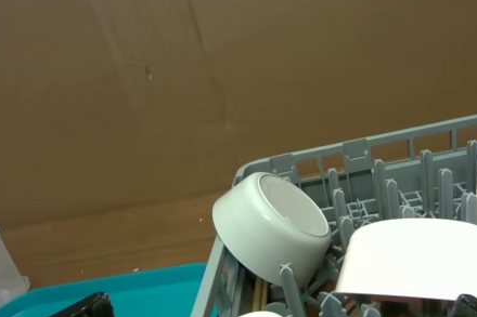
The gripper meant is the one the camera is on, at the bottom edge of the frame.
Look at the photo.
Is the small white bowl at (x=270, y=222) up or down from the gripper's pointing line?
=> down
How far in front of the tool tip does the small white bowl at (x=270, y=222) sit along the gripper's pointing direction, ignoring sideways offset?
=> around 7.0 inches
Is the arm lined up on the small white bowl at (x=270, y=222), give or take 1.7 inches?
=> no
